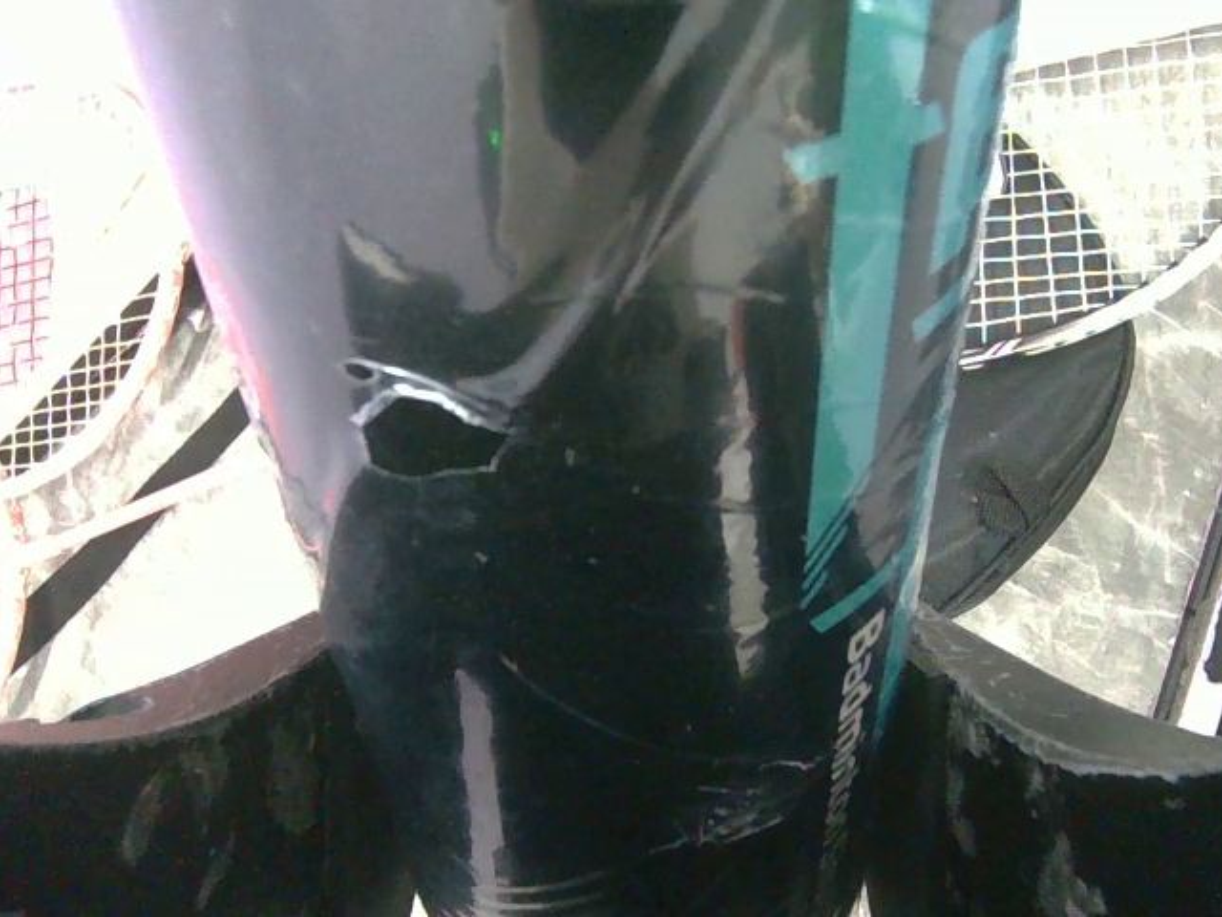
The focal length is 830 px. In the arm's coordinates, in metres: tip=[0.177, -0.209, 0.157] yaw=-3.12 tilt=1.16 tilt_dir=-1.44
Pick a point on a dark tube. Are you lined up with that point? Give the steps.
Dark tube: at (602, 383)
Spot straight below the gripper: (649, 560)
Gap right in the image ≈ 0.023 m (as if seen from straight overhead; perspective puts the point's pixel left of the landing spot)
Gap up in the image ≈ 0.000 m
Image right, in the arm's axes = (cos(yaw), sin(yaw)) = (cos(-3.12), sin(-3.12)) = (-1.000, -0.022)
Image up, in the arm's axes = (-sin(yaw), cos(yaw)) = (0.022, -1.000)
Move = gap right × image right + gap up × image up = 0.023 × (-1.000, -0.022) + 0.000 × (0.022, -1.000) = (-0.023, -0.001) m
Goal = tip + move = (0.177, -0.209) + (-0.023, -0.001) = (0.154, -0.210) m
Distance to move = √((-0.023)² + (-0.001)²) = 0.023 m
Lined up (within 0.02 m)? 0.023 ≥ 0.02, so no
